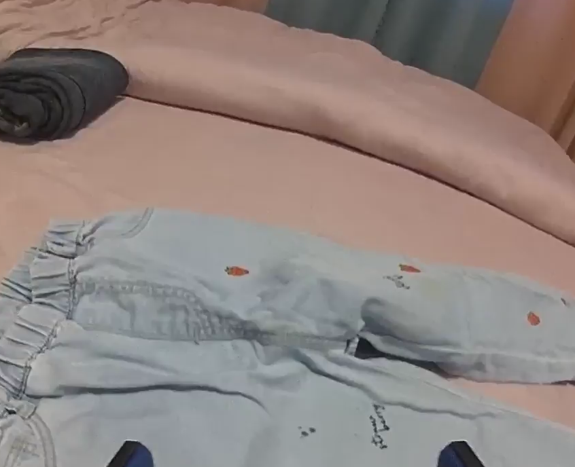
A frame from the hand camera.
I'm checking: the spot at (x=213, y=196) further than 170 millimetres from the camera? Answer in JSON.
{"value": true}
Estimate the camera's range to the bed at (x=231, y=172). Answer in millimeters. Answer in JSON.
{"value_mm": 453}
Compare the spot at (x=267, y=254) with the pink duvet at (x=334, y=84): which one is closer to the camera? Answer in JSON.
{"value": "spot at (x=267, y=254)"}
Depth of the spot at (x=427, y=191) from the viewer? Answer in millimeters. Answer in JSON.
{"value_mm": 584}
Find the depth of the folded dark garment at (x=41, y=94). Answer in millimeters. Answer in JSON.
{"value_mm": 411}
In the actual world, the spot at (x=267, y=254) is how far from the pink duvet at (x=334, y=84)? Answer in millimeters. Answer in JSON.
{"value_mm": 419}
distance the spot at (x=177, y=177) and the bed at (x=231, y=172)
Answer in millimeters. Answer in JSON.
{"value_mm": 63}
